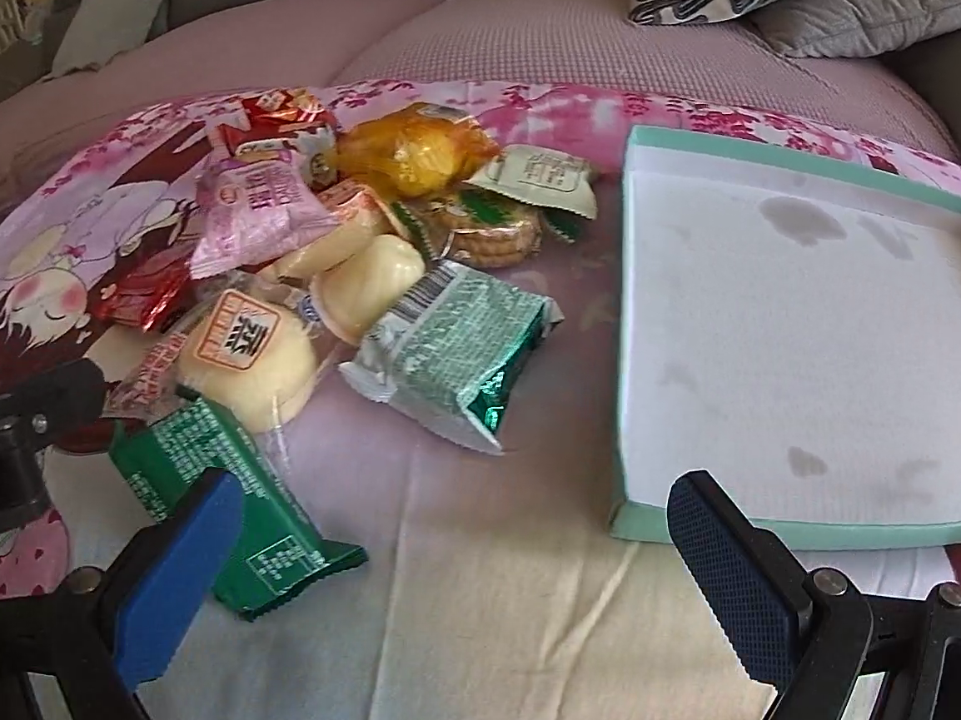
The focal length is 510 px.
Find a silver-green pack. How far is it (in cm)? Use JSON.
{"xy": [460, 355], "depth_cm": 18.1}
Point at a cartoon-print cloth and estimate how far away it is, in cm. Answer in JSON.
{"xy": [485, 691], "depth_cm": 12.3}
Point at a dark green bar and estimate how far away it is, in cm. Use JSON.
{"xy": [273, 525], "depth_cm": 14.0}
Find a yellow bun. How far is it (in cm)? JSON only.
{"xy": [246, 362], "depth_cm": 17.5}
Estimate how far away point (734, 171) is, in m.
0.27
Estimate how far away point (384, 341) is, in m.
0.19
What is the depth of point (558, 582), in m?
0.14
